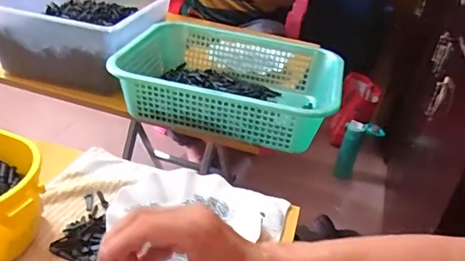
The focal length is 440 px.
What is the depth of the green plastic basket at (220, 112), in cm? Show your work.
Endpoints: (106, 63), (339, 106)
Physical size ≈ 44.7 cm
Size in pixels = √((339 − 106)² + (106 − 63)²) = 237 px
Distance from the camera = focal length × physical size ÷ size in pixels = 440 × 44.7 ÷ 237 = 83.0 cm
